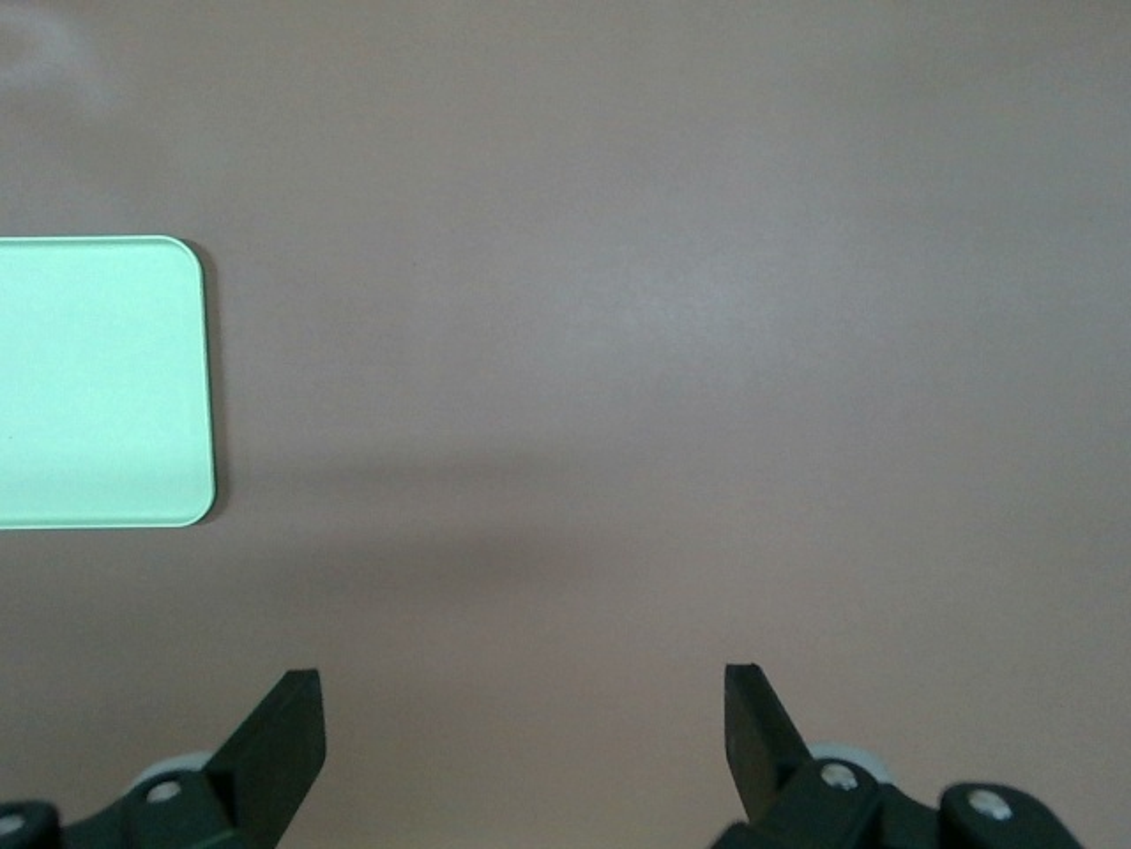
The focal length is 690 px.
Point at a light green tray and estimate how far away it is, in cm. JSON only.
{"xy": [103, 352], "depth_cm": 62.4}
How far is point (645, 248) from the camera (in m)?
0.62
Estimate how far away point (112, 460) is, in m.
0.63
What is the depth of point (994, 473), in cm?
63.5
